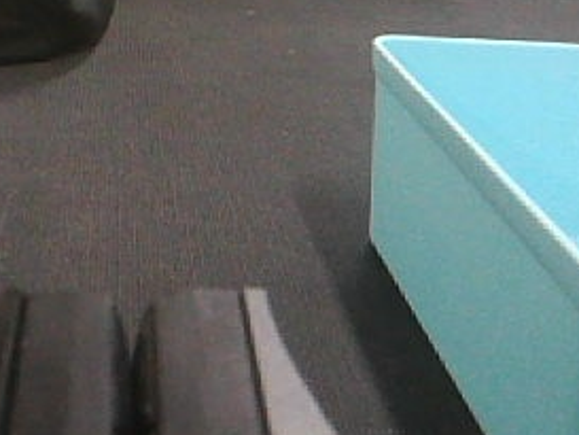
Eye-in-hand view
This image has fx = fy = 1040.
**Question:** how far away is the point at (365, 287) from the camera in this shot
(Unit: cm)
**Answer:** 49.5 cm

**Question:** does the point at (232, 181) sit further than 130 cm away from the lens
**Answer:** no

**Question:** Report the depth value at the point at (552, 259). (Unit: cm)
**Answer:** 32.4 cm

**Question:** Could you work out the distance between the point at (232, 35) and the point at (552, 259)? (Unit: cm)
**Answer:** 57.1 cm

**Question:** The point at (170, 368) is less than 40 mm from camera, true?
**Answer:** no

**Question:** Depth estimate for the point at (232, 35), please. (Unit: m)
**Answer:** 0.860 m

